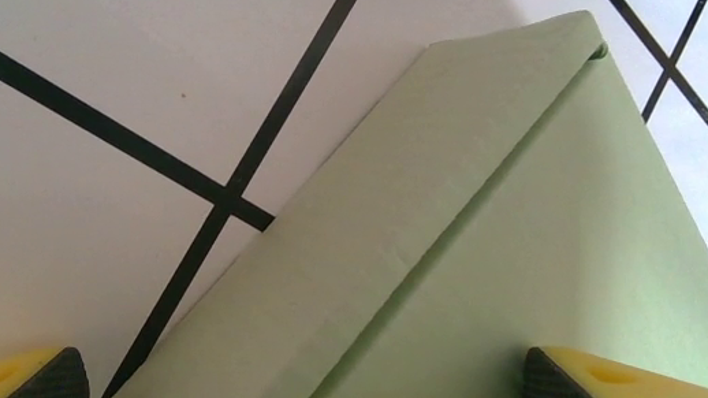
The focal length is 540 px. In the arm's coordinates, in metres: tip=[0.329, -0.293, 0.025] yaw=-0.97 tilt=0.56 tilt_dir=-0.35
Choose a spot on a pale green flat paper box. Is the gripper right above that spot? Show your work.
Pale green flat paper box: pixel (444, 298)
Going straight down, the gripper lands at: (299, 373)
Error right in the image ≈ 0.014 m
Error up in the image ≈ 0.017 m
Image right, in the arm's axes = (cos(yaw), sin(yaw)) = (cos(-0.97), sin(-0.97)) = (0.565, -0.825)
Image up, in the arm's axes = (-sin(yaw), cos(yaw)) = (0.825, 0.565)
Move = error right * image right + error up * image up = 0.014 * (0.565, -0.825) + 0.017 * (0.825, 0.565) = (0.022, -0.002) m
Target = tip + move = (0.329, -0.293) + (0.022, -0.002) = (0.351, -0.295) m
Distance to move = sqrt(0.022^2 + (-0.002)^2) = 0.022 m
Lined up (within 0.02 m)? 0.022 >= 0.02, so no
